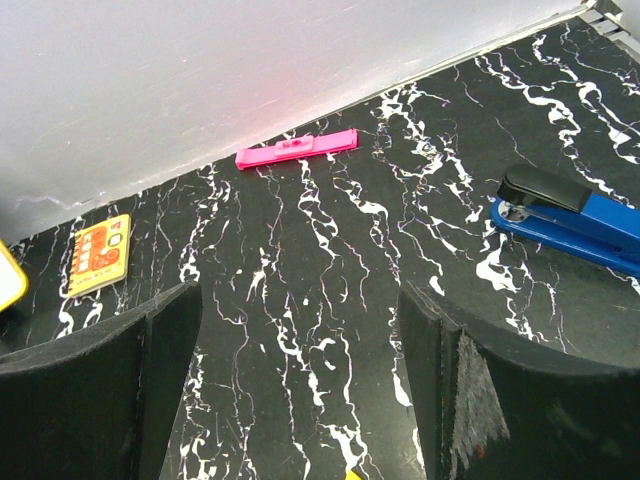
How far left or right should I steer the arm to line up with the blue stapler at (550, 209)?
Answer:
Should be 19.1 centimeters right.
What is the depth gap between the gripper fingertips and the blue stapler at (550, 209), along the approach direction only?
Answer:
13.1 centimeters in the pointing direction.
